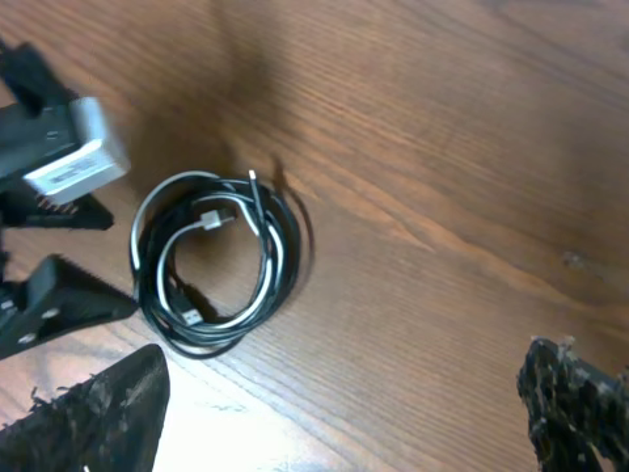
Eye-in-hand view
What is the depth value of the surface at (455,295)? [inches] Number only. 13.6
Compute the depth of the surface at (481,232) in camera coordinates. [inches] Number only. 13.9
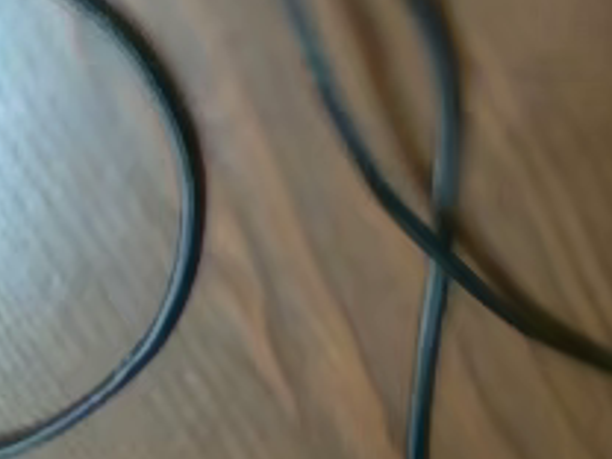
What is the depth value of the surface at (339,248)? [inches] Number only. 9.7
Compute the depth of the surface at (183,357) in camera coordinates. [inches] Number only. 10.1
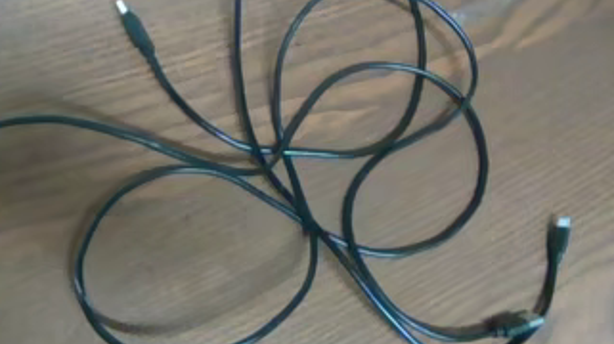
What is the depth value of the surface at (341,199)? [inches] Number only. 16.2
Compute the depth of the surface at (515,146) in camera coordinates. [inches] Number only. 18.6
